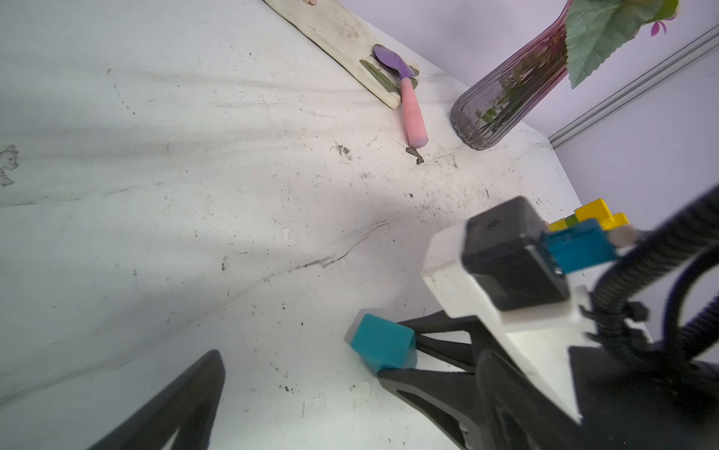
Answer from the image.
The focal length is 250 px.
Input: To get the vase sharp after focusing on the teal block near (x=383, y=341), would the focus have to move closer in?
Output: no
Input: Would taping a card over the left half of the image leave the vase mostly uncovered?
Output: yes
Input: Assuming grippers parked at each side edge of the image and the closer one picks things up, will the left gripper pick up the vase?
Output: no
